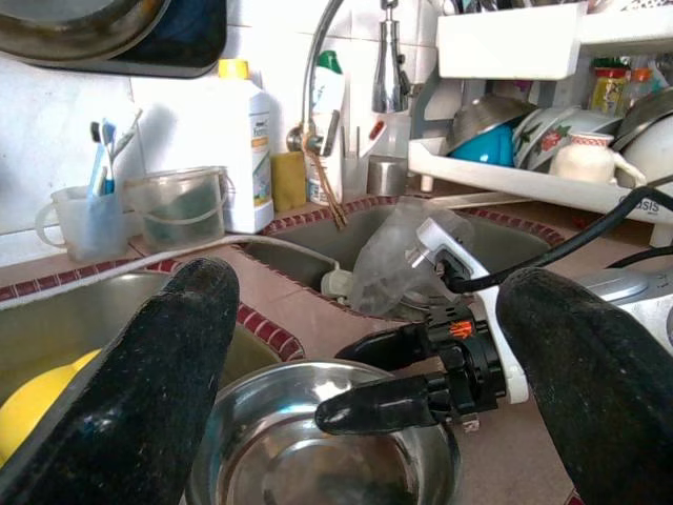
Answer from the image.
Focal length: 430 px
So how far away from us is the crumpled plastic bag at (394, 254) in this picture?
28.3 inches

Can you tell how far the spot at pixel (472, 33) is from the camera?
26.9 inches

Going by depth from the camera, is the spot at pixel (183, 120) the nearer one relative to the spot at pixel (157, 402)?
No

depth from camera for the spot at pixel (475, 280)
9.8 inches

Would you say the spot at pixel (209, 82) is behind the spot at pixel (628, 465), depth-wise, from the camera's view?
Yes

